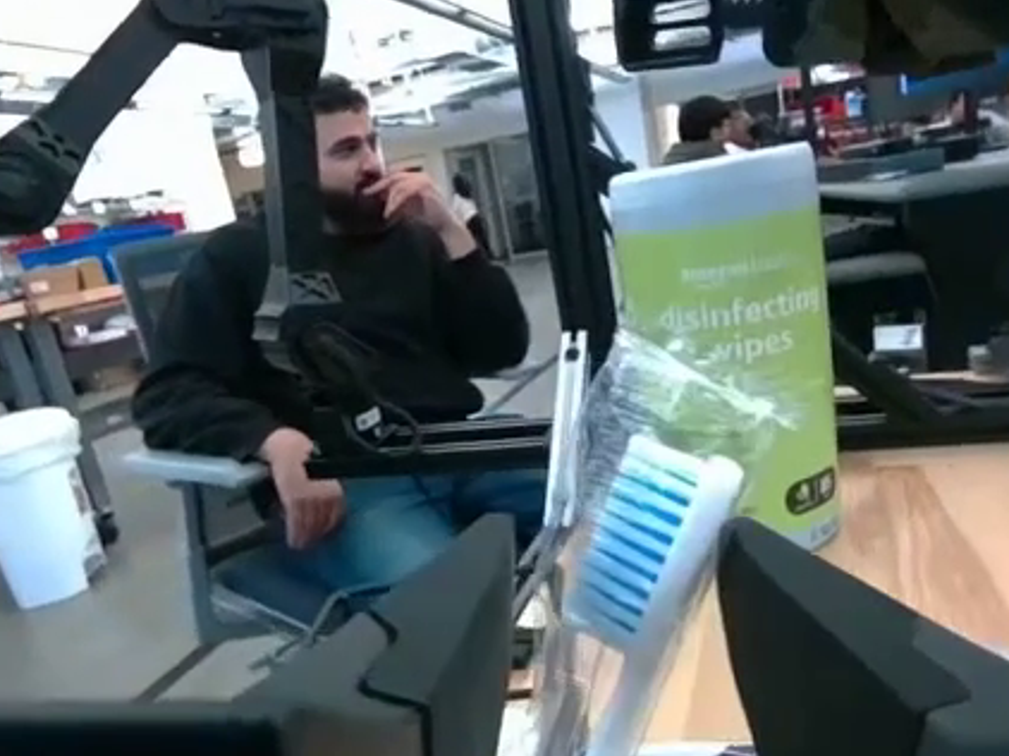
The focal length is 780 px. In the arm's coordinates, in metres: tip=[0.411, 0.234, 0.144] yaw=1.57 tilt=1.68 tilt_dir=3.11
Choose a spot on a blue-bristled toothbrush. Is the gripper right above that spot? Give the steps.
Blue-bristled toothbrush: at (641, 570)
Going straight down, the gripper lands at: (618, 546)
Gap right in the picture ≈ 0.003 m
Gap up in the picture ≈ -0.003 m
Picture right, in the arm's axes = (cos(yaw), sin(yaw)) = (cos(1.57), sin(1.57)) = (0.001, 1.000)
Picture up, in the arm's axes = (-sin(yaw), cos(yaw)) = (-1.000, 0.001)
Move = gap right × picture right + gap up × picture up = 0.003 × (0.001, 1.000) + (-0.003) × (-1.000, 0.001) = (0.003, 0.003) m
New position = tip + move = (0.411, 0.234) + (0.003, 0.003) = (0.414, 0.237) m
Distance to move = √(0.003² + 0.003²) = 0.004 m
Lined up (within 0.02 m)? 0.004 < 0.02, so yes
